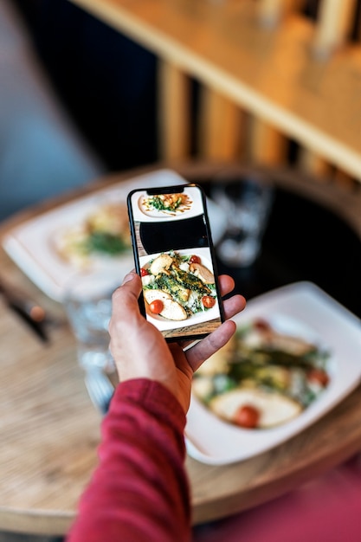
How far is the clear glass of water @ 241,213 beyond the food on plate @ 261,377 as seen from the camera? Use cm. 23
How much further from the camera does pixel 81,346 appear to be than pixel 217,283? Use cm. 37
camera to the smartphone @ 176,260 distance pls
Use cm. 95
Let me check the distance from the food on plate @ 261,377 to the clear glass of water @ 241,213. Use cm. 32
